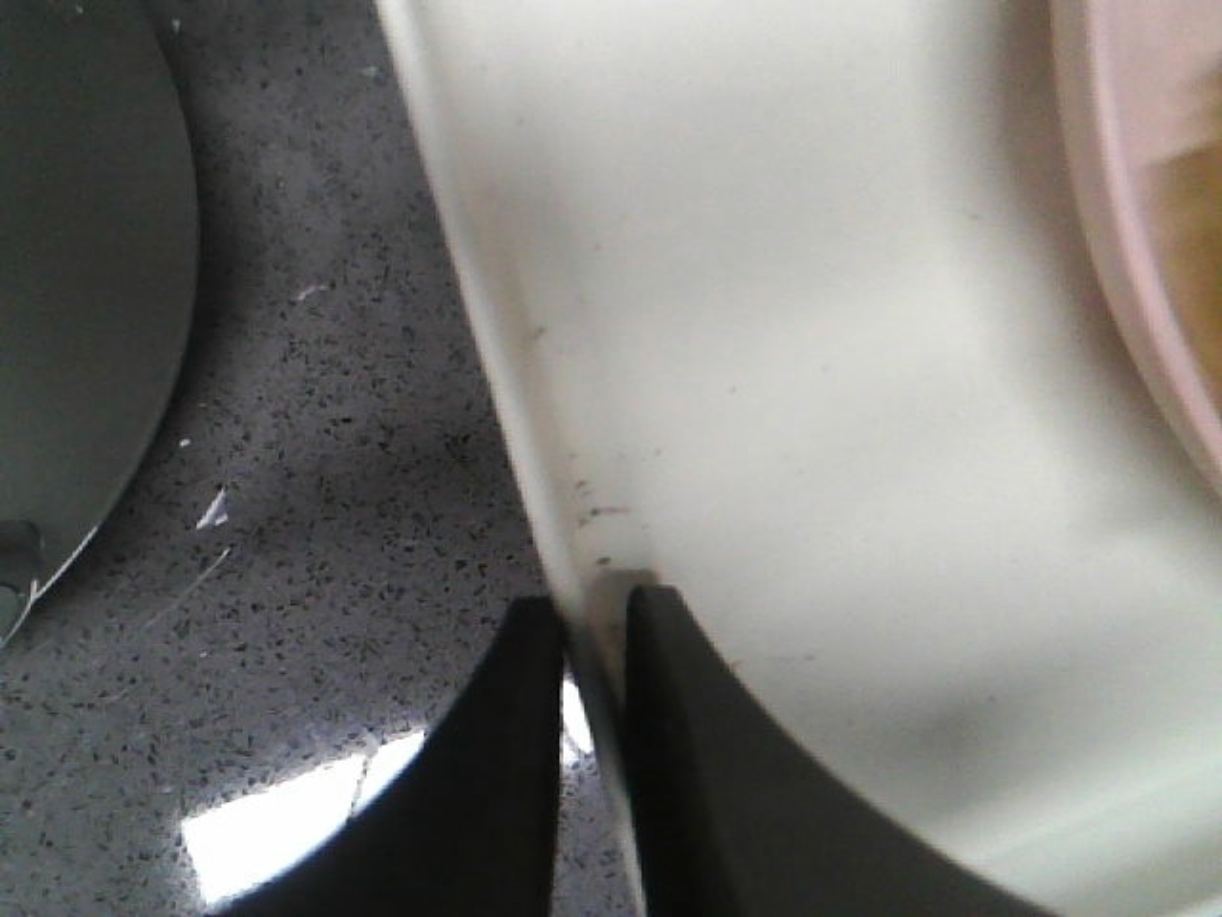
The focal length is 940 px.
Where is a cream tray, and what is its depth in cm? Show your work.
Pixel: (821, 383)
Opposite edges: (533, 528), (1123, 355)
Size in pixels = √((1123 − 533)² + (528 − 355)²) = 615 px
Physical size ≈ 8.3 cm
Depth = focal length × physical size ÷ size in pixels = 940 × 8.3 ÷ 615 = 12.7 cm
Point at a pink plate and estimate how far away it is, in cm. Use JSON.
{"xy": [1146, 287], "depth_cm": 11.6}
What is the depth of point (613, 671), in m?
0.120
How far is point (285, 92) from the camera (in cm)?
27.3
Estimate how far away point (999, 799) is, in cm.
13.7
